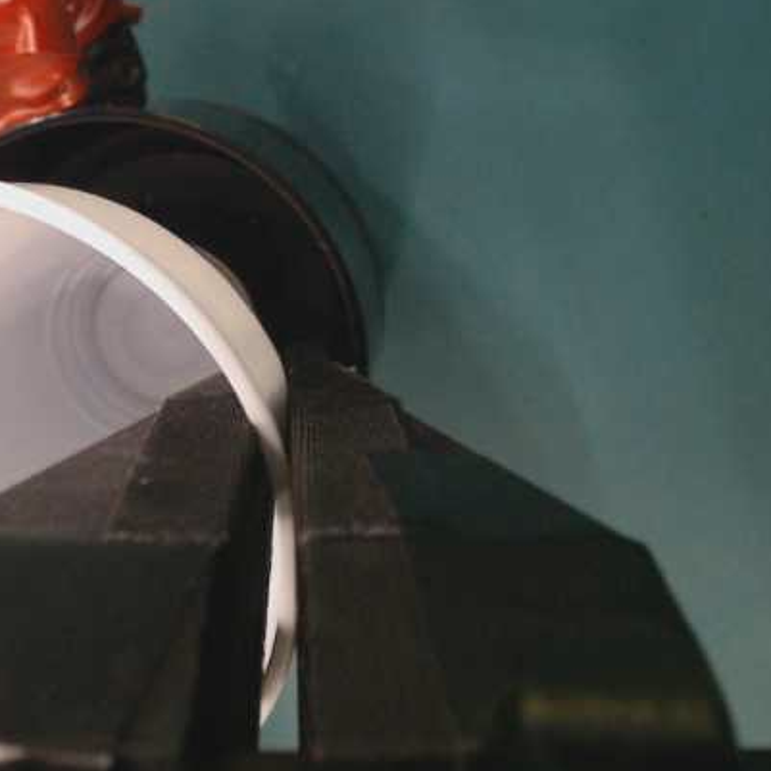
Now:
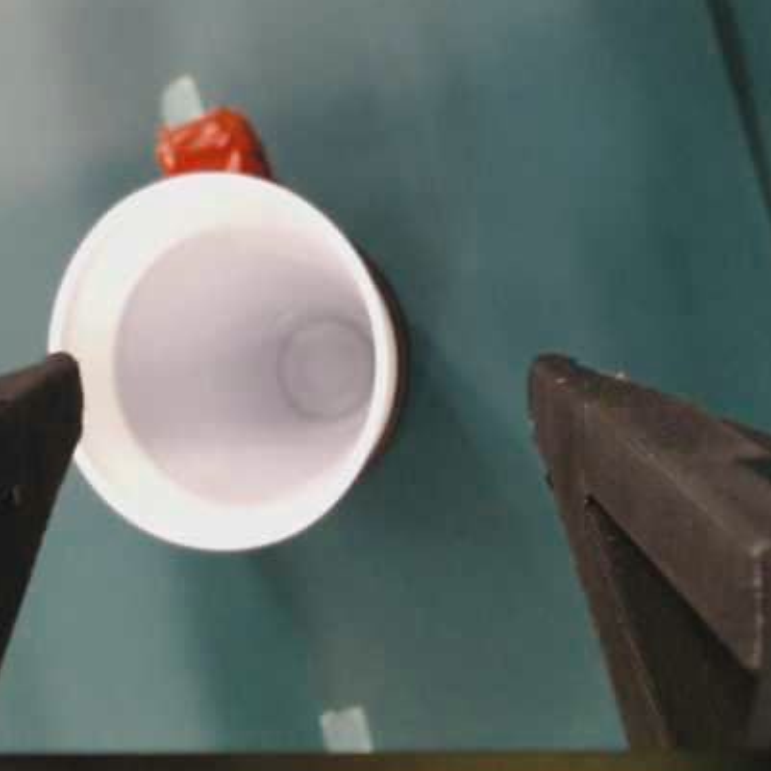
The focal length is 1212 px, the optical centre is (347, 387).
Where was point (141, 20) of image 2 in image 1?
out of view
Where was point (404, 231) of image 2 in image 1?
[349, 49]
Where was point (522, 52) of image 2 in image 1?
out of view
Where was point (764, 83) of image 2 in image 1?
out of view
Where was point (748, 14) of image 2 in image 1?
out of view
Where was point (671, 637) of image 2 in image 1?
on the gripper
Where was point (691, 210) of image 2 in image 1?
out of view
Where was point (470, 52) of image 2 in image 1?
out of view
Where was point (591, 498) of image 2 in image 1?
on the gripper
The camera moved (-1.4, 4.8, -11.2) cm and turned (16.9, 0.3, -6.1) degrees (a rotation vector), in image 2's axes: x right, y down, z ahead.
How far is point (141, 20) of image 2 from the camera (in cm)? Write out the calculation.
Same point in image 1: out of view, so can't triangulate
Estimated depth ≈ 34.5 cm
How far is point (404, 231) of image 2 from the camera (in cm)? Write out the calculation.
Same point in image 1: (349, 49)
Lens distortion: small
With the camera's turn undone = (349, 49) rotated by (-16.9, -0.3, 6.1) degrees = (359, 416)
Disparity in y = 416 − 231 = 185 px
Pixels from centre = 416 − 387 = 29 px
Depth = (focal length × move down − pixels from centre × move ahead) / disparity = (1212 × 4.8 − 29 × (-11.2)) / 185 = (5817.6 − (-324.8)) / 185 = 6142.4 / 185 = 33.2 cm
